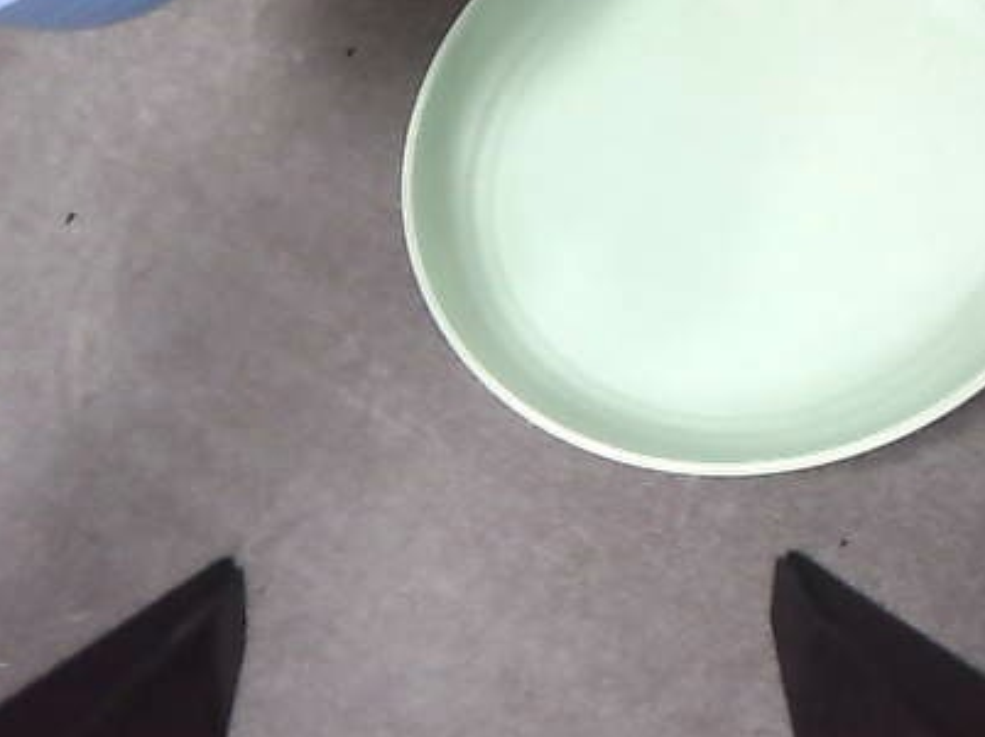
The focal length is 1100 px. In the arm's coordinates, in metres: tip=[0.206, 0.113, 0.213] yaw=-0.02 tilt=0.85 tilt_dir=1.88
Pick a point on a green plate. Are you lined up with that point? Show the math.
Green plate: pixel (760, 160)
Where the gripper would land if lowered vertically: (751, 728)
Gap right in the picture: about 0.017 m
Gap up in the picture: about 0.161 m
Picture right, in the arm's axes = (cos(yaw), sin(yaw)) = (cos(-0.02), sin(-0.02)) = (1.000, -0.020)
Picture up, in the arm's axes = (-sin(yaw), cos(yaw)) = (0.020, 1.000)
Move = gap right * picture right + gap up * picture up = 0.017 * (1.000, -0.020) + 0.161 * (0.020, 1.000) = (0.020, 0.161) m
Goal = tip + move = (0.206, 0.113) + (0.020, 0.161) = (0.226, 0.274) m
Length of the move = sqrt(0.020^2 + 0.161^2) = 0.162 m
Lined up (within 0.02 m)? 0.162 >= 0.02, so no
